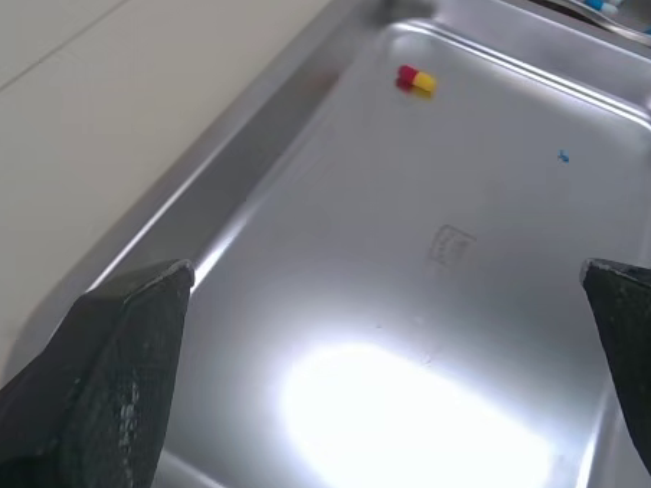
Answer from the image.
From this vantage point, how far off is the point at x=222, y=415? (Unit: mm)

191 millimetres

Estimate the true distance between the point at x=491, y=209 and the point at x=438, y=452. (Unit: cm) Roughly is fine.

11 centimetres

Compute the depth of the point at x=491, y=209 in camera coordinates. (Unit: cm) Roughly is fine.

25 centimetres

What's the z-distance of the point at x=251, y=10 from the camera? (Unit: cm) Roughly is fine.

32 centimetres

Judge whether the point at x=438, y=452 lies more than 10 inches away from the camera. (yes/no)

No

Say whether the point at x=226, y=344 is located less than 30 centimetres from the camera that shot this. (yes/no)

Yes

